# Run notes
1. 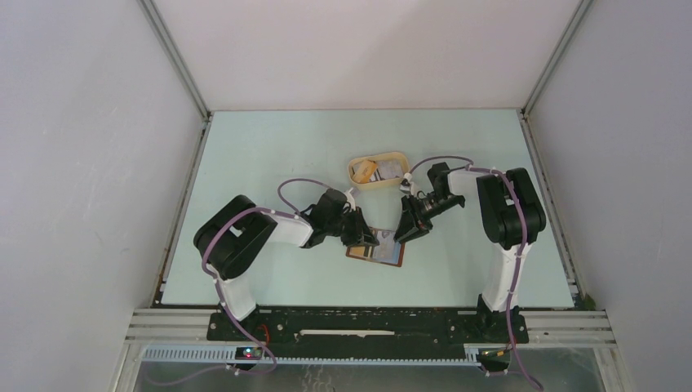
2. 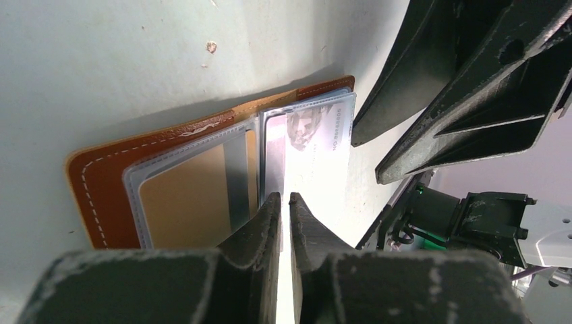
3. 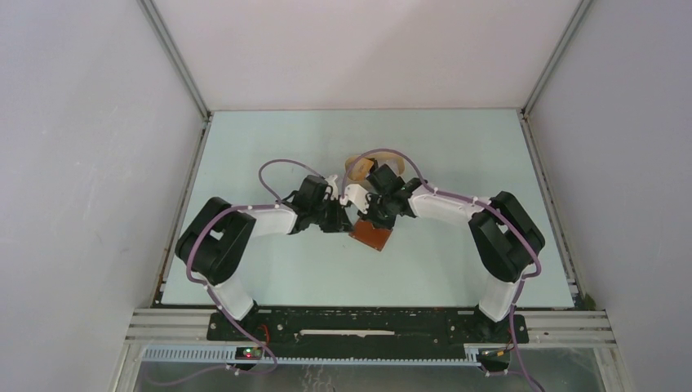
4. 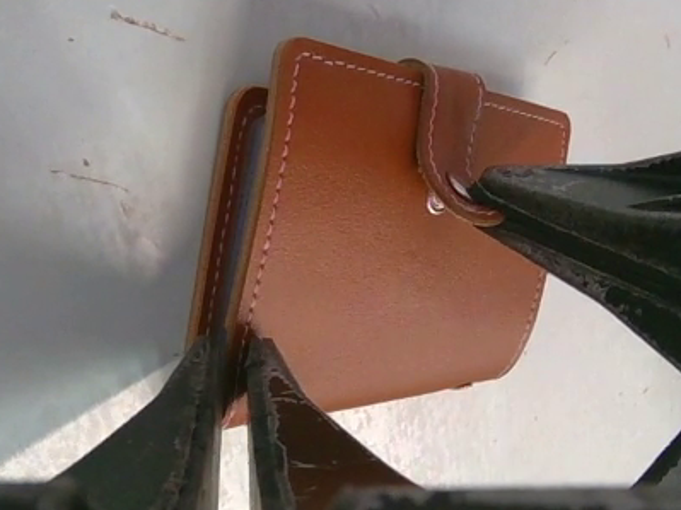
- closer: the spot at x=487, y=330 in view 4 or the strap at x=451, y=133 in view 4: The strap at x=451, y=133 in view 4
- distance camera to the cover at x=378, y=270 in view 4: 6.6 inches
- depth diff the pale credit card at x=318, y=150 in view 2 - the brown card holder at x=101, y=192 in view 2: 3.1 inches
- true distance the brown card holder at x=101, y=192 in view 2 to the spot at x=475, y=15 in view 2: 7.3 inches
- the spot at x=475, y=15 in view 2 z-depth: 5.8 inches
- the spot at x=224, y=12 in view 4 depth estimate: 5.4 inches
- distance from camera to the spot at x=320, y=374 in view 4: 6.6 inches
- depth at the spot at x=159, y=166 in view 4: 5.3 inches
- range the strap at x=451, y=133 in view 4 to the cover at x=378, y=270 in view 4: 1.3 inches
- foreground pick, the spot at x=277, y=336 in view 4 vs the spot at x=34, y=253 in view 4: The spot at x=34, y=253 in view 4
